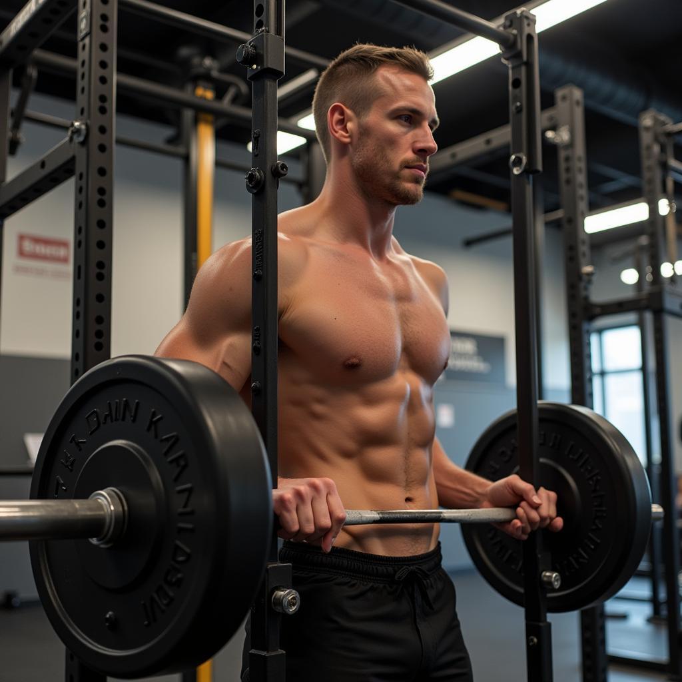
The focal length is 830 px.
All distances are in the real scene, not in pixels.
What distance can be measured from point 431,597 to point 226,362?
0.64 metres

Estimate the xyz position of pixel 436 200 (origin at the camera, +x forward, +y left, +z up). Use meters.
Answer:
(8.92, -1.03, 1.52)

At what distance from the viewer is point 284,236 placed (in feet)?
5.74

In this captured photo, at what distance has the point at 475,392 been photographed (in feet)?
28.4

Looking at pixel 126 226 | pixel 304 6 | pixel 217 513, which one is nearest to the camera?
pixel 217 513

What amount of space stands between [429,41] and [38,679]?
402 cm

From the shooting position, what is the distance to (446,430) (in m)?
8.22

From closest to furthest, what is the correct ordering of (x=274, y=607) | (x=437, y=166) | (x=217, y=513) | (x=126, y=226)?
(x=217, y=513)
(x=274, y=607)
(x=437, y=166)
(x=126, y=226)

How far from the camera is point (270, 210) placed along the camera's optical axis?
54.9 inches

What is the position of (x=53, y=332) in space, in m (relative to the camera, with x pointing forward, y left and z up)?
(6.16, 2.14, 0.06)

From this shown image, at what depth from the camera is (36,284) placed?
20.1 ft

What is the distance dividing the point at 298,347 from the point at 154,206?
17.9 feet

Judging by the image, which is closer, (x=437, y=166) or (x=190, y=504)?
(x=190, y=504)

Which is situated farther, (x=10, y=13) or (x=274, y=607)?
(x=10, y=13)

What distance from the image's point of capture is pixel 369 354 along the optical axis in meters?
1.69

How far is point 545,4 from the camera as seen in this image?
2.84 meters

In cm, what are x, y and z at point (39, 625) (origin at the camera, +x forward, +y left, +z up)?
(500, 182, -172)

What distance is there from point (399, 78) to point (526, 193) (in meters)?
0.40

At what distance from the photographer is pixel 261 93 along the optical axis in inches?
55.7

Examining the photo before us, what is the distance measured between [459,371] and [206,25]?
6048mm

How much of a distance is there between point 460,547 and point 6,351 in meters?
4.66

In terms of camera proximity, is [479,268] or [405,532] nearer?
[405,532]

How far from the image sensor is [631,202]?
499 cm
